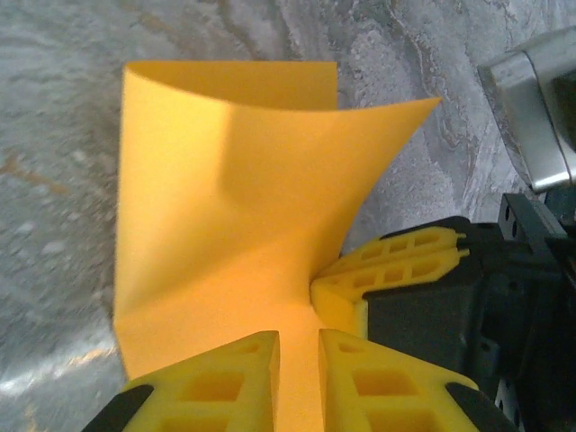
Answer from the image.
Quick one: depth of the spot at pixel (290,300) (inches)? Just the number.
5.8
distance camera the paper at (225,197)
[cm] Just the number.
11.1
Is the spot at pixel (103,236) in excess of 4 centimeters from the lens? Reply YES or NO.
YES
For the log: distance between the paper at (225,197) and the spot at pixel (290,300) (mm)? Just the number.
59
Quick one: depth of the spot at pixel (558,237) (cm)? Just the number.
11.8
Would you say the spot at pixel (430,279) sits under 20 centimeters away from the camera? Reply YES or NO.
YES
